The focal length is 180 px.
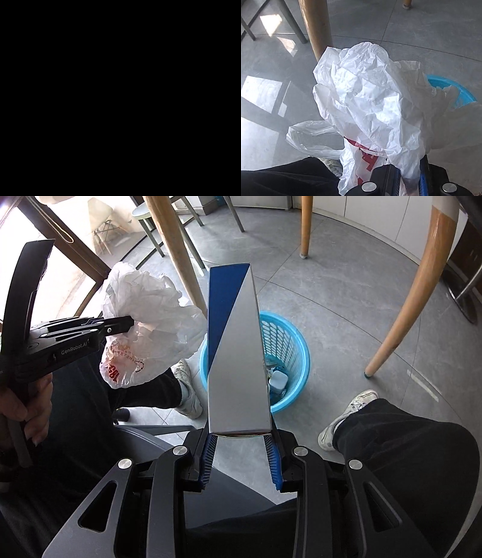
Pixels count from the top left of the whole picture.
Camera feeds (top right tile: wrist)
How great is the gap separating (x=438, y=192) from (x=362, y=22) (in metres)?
0.915

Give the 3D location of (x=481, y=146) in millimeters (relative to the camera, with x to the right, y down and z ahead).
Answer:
(95, 39, 120)

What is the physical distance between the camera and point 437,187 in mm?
71

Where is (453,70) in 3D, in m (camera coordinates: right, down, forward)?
(0.381, -0.122, 0.693)

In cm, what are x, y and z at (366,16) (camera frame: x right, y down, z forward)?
(0.6, -42.1, 89.3)

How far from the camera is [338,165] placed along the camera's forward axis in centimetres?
45.6

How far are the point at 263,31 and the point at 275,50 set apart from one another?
270 mm

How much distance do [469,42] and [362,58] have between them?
850mm

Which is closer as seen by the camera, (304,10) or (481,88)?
(304,10)

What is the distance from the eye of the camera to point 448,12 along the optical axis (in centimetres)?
82.7

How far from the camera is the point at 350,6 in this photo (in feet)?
3.112

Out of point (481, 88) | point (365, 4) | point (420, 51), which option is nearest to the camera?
point (481, 88)

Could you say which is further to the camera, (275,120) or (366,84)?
(275,120)

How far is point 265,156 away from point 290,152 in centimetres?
14.9

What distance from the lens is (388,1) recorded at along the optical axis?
0.921 m

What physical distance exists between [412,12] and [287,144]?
33.85 inches

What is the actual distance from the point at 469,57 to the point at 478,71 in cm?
7.8

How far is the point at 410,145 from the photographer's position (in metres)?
0.085

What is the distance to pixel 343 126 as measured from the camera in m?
0.103

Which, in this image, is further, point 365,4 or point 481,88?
point 365,4

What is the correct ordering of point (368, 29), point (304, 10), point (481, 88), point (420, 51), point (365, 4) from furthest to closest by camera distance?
point (365, 4) → point (368, 29) → point (420, 51) → point (481, 88) → point (304, 10)

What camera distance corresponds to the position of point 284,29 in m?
0.984

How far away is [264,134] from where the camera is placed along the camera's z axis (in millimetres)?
744
